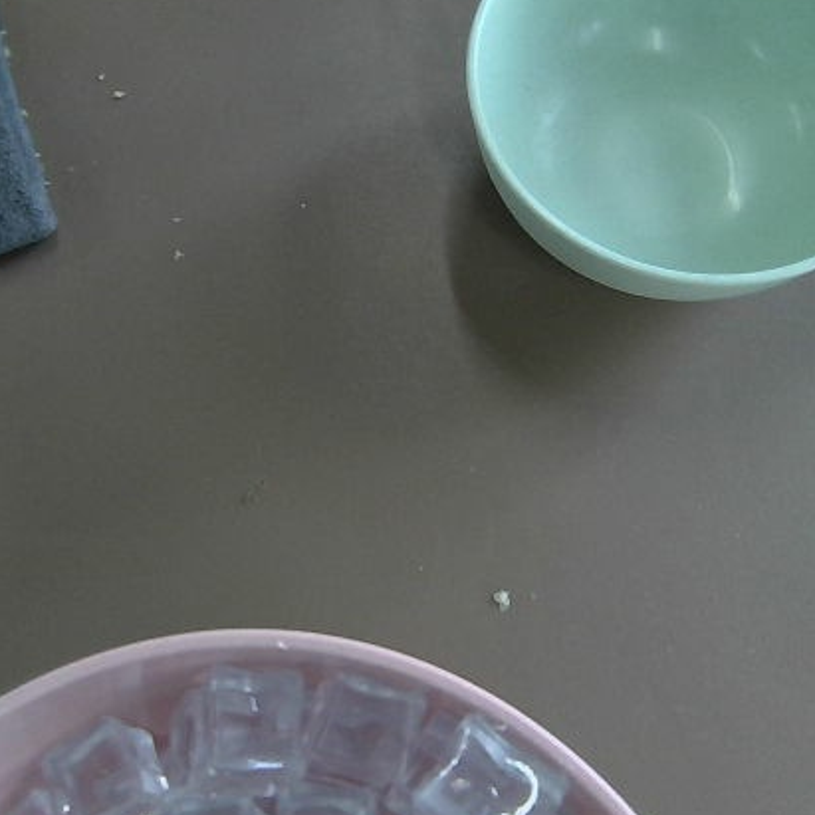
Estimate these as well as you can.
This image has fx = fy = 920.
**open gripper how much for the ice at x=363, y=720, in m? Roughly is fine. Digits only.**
0.02

